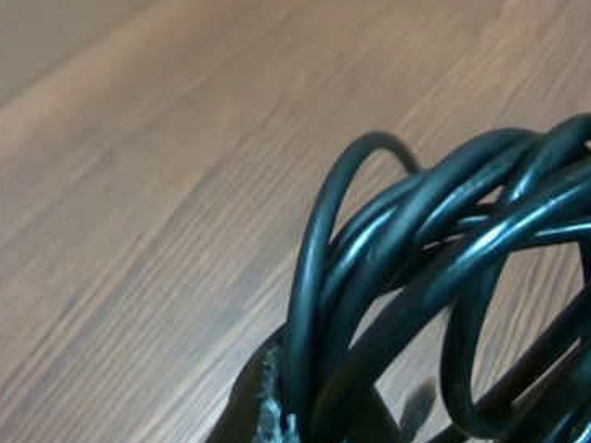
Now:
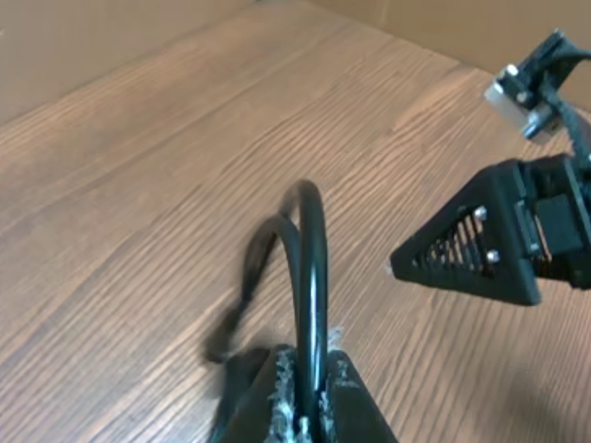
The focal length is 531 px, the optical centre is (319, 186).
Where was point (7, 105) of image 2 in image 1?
[76, 31]
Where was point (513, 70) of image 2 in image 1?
moved
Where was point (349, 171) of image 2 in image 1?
[453, 65]
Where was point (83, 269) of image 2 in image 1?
[173, 198]
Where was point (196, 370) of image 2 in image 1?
hidden
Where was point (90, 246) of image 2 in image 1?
[177, 173]
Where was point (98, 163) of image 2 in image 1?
[176, 84]
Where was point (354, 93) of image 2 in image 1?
out of view
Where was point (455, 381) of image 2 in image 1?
out of view
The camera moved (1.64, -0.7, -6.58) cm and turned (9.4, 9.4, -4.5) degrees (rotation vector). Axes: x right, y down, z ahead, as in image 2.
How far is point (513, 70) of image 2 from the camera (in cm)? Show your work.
Same point in image 1: it moved, so can't triangulate
Depth by eye ≈ 29.0 cm
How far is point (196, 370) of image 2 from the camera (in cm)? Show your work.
Same point in image 1: hidden, so can't triangulate
Depth by eye ≈ 44.2 cm
